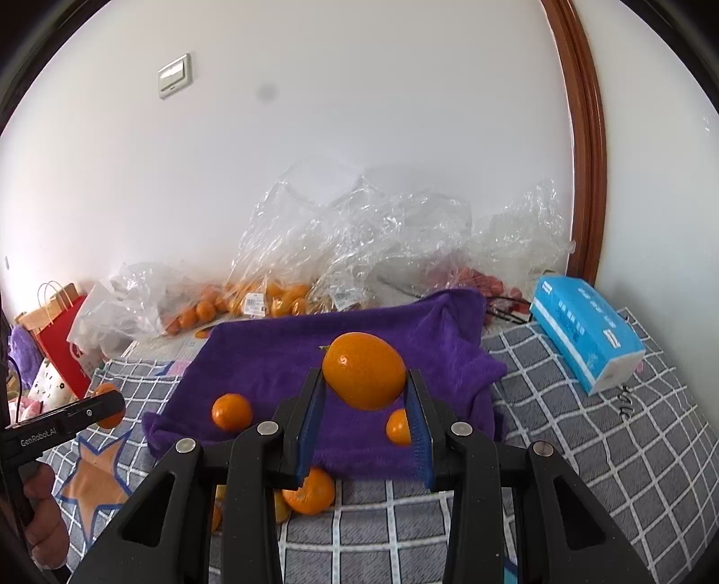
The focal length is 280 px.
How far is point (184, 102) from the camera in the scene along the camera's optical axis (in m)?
0.347

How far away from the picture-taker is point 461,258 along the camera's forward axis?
0.346 metres

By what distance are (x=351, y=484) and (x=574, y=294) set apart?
31.7 cm

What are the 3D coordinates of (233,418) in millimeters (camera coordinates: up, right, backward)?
(-109, -127, -233)

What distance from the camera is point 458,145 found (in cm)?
40.1

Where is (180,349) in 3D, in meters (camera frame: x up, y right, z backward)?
(-0.073, -0.313, -0.395)

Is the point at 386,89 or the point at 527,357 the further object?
the point at 386,89

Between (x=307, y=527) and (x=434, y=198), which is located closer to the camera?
(x=307, y=527)

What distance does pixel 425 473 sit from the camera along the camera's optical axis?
0.216ft

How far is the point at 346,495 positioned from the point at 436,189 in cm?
46.0

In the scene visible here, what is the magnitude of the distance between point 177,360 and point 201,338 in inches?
2.49

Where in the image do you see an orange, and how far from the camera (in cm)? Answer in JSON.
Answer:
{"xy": [364, 369], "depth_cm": 10.3}

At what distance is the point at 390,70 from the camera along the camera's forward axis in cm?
33.8

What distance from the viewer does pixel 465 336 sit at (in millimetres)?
321

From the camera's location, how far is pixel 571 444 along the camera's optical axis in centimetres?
17.2

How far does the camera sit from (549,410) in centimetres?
21.1

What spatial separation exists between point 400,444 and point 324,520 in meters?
0.092
